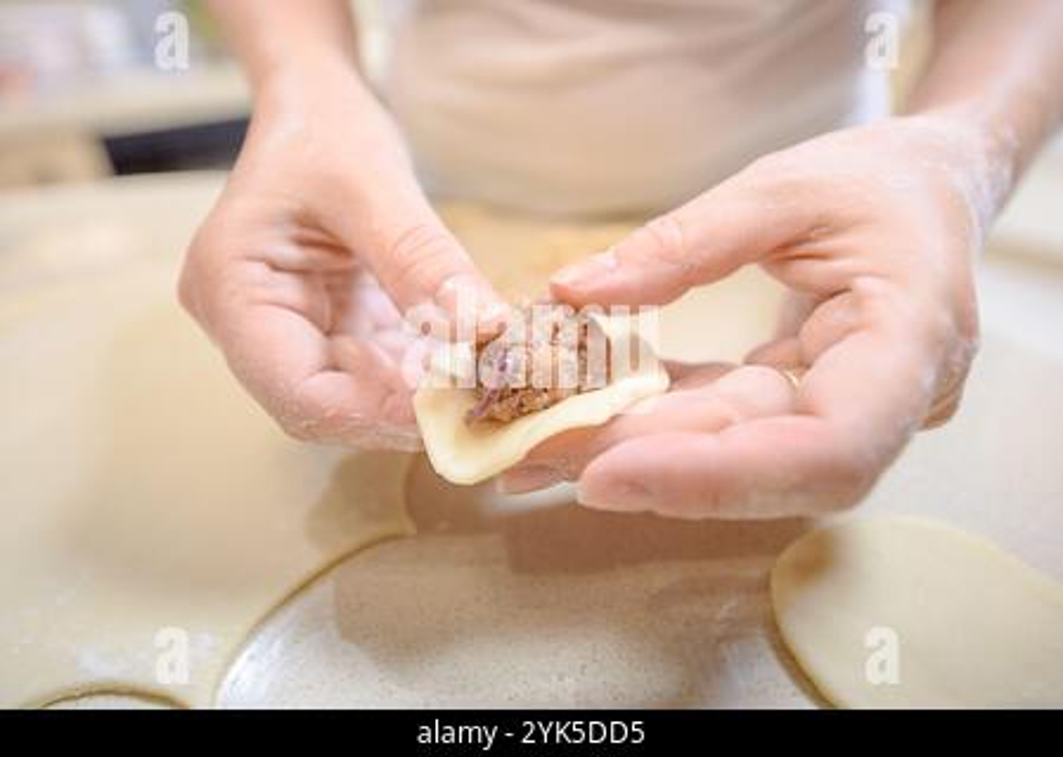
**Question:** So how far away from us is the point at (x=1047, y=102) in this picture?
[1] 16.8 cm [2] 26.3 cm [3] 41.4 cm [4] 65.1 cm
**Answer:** 3

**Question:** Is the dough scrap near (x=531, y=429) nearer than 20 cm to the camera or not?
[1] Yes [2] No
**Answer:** 2

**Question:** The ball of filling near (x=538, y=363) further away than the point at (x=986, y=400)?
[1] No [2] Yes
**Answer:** 1

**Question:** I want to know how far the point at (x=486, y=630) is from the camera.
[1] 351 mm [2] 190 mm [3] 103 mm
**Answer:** 1

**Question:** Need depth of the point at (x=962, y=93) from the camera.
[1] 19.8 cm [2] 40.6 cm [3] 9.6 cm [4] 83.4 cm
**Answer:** 2

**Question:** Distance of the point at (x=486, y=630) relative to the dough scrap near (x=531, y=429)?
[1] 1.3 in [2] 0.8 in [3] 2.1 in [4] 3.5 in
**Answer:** 3

